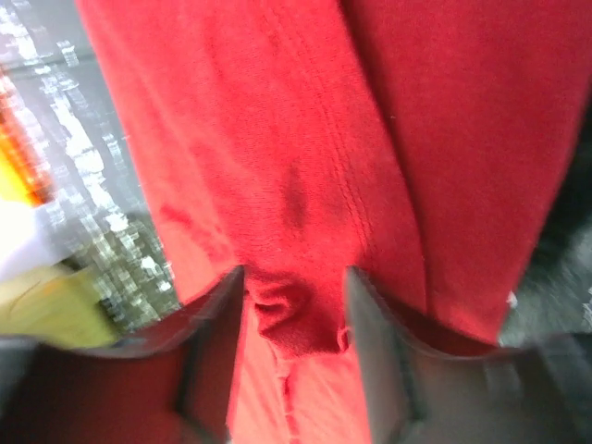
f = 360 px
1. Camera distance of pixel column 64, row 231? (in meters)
0.578 meters
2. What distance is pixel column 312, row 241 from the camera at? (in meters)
0.149 meters
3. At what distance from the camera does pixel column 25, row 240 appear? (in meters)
0.738 meters
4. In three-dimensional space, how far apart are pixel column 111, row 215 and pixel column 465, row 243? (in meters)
0.354 meters
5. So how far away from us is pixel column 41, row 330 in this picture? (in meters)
0.561 meters
